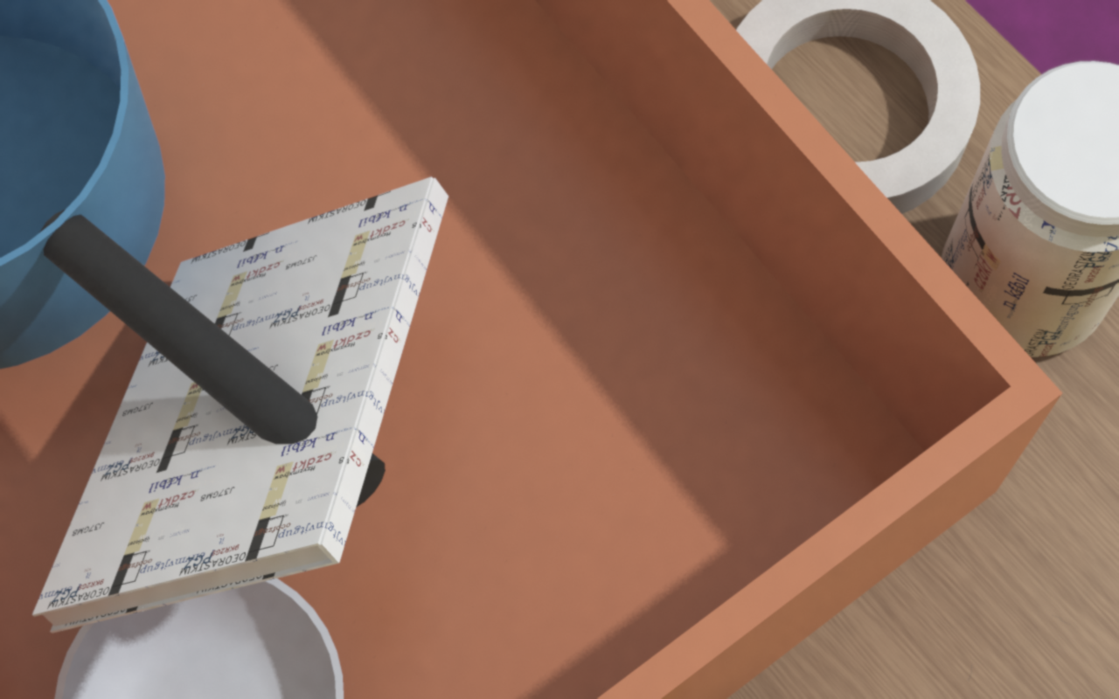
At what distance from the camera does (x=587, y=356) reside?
868mm

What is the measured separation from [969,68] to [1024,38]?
3.634ft

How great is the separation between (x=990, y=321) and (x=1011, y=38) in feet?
4.174

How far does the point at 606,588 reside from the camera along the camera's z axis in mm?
831

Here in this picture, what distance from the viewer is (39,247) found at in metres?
0.787

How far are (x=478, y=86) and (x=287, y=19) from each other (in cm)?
9.4

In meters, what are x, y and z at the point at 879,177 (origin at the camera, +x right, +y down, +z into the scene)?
(0.137, -0.074, 0.876)

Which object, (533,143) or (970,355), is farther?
(533,143)

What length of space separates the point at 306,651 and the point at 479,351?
0.490 ft

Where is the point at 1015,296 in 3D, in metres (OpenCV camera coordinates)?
(0.182, -0.021, 0.816)

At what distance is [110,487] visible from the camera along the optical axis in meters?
0.771

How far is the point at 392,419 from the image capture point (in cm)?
85.8

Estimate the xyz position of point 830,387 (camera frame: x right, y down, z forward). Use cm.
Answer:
(11.5, 1.6, 86.3)

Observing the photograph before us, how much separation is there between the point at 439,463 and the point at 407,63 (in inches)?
7.50

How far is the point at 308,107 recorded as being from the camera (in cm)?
91.1

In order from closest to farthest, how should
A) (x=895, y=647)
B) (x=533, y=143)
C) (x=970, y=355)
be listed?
1. (x=970, y=355)
2. (x=895, y=647)
3. (x=533, y=143)

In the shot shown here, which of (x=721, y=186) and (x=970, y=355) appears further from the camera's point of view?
(x=721, y=186)

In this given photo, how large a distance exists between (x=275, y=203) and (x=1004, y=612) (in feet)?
1.169

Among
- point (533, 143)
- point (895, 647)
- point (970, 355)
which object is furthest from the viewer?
point (533, 143)

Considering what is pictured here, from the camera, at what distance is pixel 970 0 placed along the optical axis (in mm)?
1971

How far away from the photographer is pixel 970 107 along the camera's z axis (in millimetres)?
888

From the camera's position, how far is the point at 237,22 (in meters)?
0.927

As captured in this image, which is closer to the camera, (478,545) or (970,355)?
(970,355)
